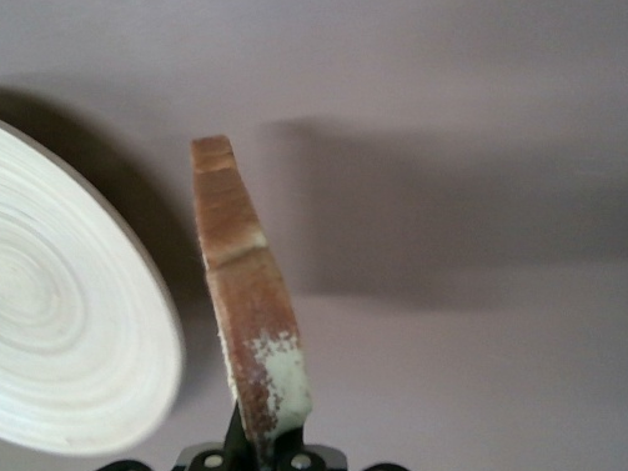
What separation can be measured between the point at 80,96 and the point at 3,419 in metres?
0.300

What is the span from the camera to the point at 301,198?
0.972 feet

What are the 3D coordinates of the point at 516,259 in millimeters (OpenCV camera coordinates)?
(120, 14, 288)

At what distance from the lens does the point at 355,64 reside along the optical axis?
0.255 m

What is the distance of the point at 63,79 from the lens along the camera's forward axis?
29.0 cm

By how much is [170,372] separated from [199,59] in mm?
206

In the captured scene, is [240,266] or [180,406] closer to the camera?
[240,266]

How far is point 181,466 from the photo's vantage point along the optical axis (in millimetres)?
119

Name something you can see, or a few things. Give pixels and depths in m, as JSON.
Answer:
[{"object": "plate", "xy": [21, 322], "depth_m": 0.377}, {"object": "bread", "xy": [246, 285], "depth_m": 0.116}]

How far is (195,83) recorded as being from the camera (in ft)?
0.904

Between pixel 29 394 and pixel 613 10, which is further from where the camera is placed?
pixel 29 394

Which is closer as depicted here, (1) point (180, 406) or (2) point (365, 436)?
(2) point (365, 436)

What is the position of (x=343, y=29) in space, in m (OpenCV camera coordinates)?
(0.015, -0.105, 0.248)

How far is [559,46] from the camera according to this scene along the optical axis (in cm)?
23.4

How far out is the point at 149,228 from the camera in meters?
0.330

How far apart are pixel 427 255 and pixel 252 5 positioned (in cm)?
17.2

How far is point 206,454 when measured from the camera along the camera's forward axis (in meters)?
0.118

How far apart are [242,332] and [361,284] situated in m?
0.212
